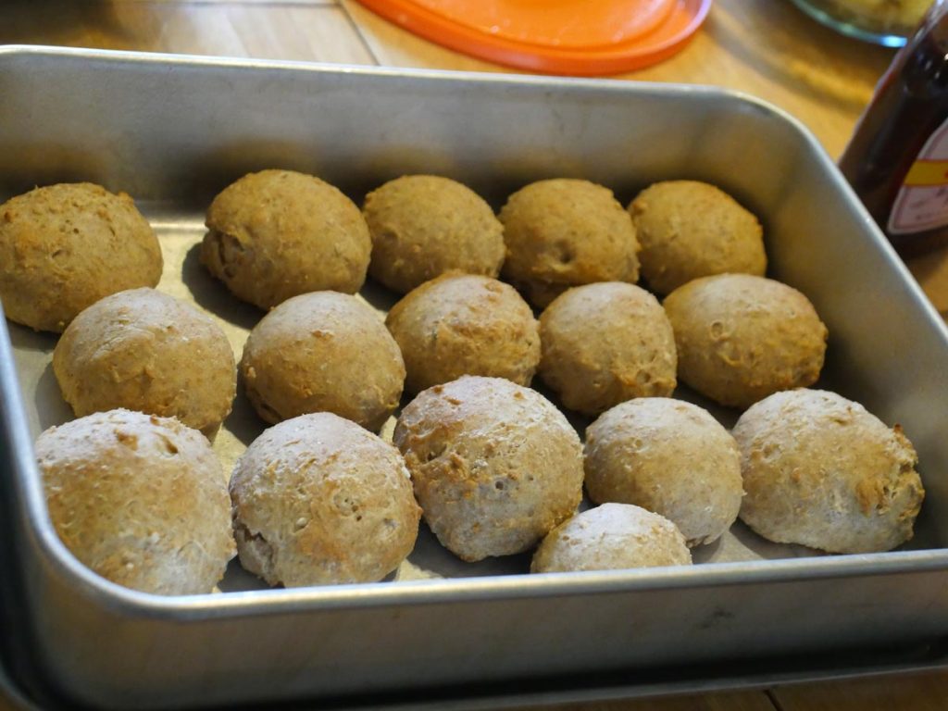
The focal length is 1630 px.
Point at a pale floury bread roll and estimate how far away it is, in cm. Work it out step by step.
Pixel: (139, 501)
Endpoints: (51, 429), (222, 570)
Apparent size = √((222 − 51)² + (570 − 429)²) = 222 px
True size ≈ 7.2 cm
Depth = focal length × true size / apparent size = 1630 × 7.2 / 222 = 52.9 cm
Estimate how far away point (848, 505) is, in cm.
63.4
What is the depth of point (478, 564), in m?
0.612
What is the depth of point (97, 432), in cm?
53.9
